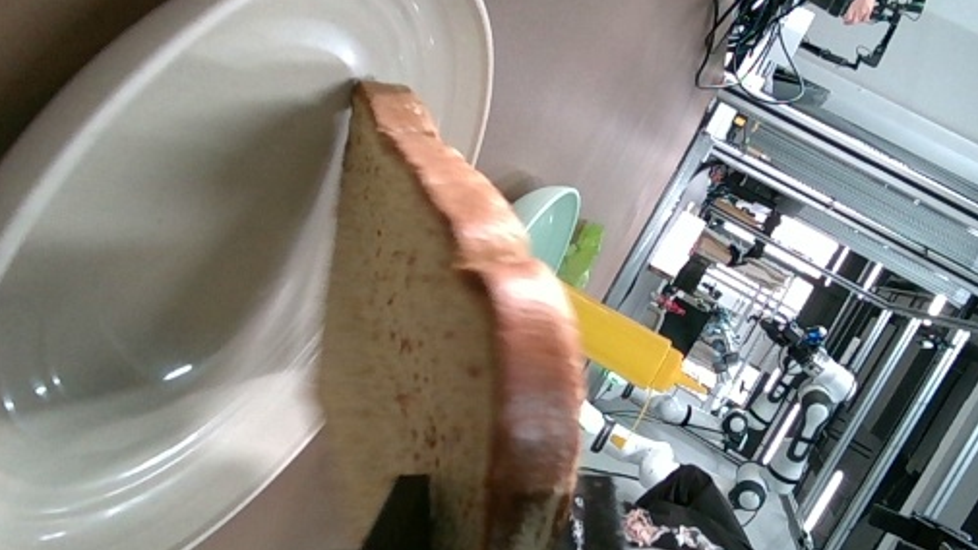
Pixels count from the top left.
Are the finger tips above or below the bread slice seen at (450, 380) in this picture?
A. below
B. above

A.

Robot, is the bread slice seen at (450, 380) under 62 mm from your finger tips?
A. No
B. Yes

B.

